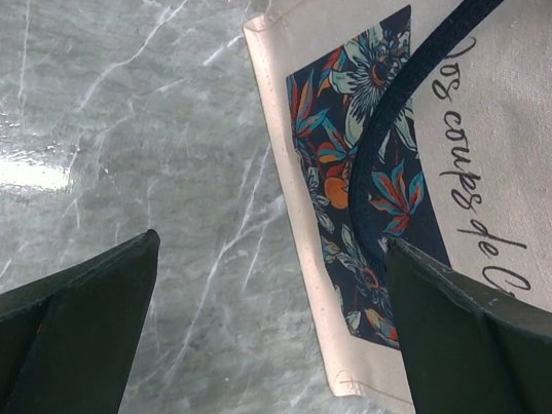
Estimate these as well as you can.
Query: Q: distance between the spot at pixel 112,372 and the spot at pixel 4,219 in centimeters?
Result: 18.9 centimeters
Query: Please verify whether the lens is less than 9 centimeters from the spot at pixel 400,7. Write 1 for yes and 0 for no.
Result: 0
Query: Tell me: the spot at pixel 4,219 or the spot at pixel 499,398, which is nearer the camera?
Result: the spot at pixel 499,398
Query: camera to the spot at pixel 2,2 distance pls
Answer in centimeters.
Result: 25.8 centimeters
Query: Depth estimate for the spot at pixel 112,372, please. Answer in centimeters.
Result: 11.5 centimeters
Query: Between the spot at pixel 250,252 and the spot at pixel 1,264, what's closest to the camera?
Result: the spot at pixel 1,264
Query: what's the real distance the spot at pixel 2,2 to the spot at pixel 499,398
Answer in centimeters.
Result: 33.0 centimeters
